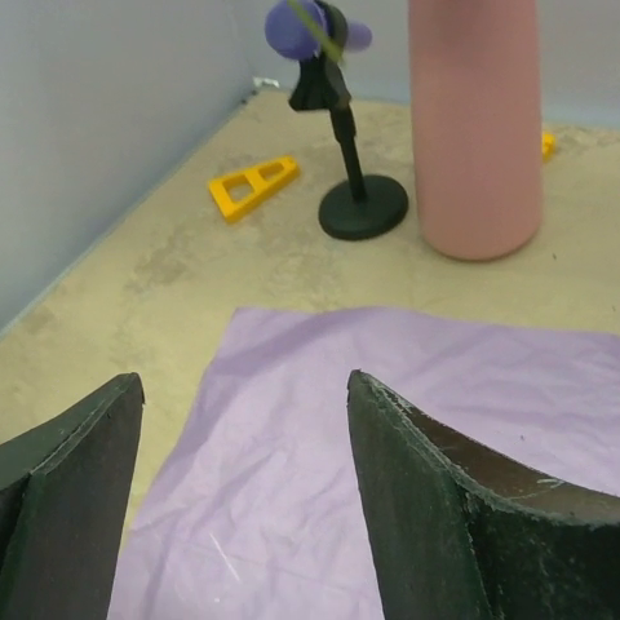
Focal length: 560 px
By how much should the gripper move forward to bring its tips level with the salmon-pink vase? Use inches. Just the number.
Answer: 14.2
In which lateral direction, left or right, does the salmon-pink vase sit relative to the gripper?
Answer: right
